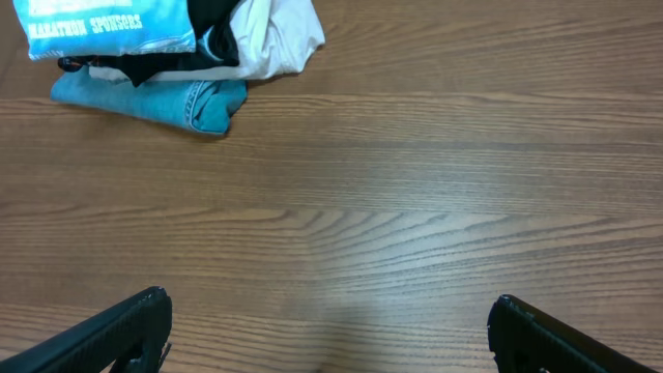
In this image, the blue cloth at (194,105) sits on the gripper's left.
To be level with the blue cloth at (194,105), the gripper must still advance 341 mm.
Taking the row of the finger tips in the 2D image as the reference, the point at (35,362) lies below it.
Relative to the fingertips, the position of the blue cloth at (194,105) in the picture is higher.
